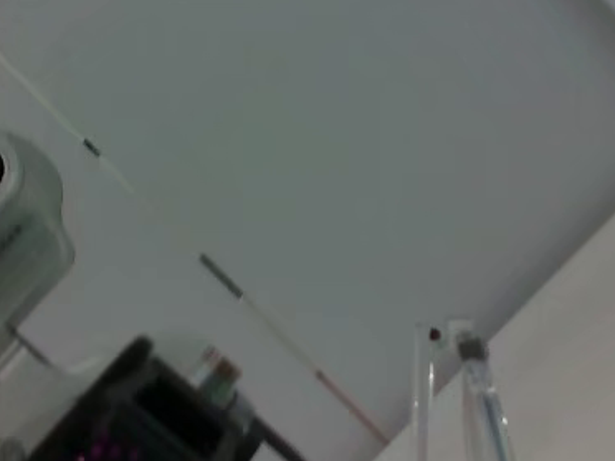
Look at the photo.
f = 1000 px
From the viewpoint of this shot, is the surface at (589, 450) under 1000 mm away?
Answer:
yes
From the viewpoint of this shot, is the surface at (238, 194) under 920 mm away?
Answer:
yes
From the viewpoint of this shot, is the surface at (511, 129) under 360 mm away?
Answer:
no
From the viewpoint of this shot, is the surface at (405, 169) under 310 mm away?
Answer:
no
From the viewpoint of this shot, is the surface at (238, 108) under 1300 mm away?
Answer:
yes
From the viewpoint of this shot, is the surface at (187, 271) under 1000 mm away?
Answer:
yes
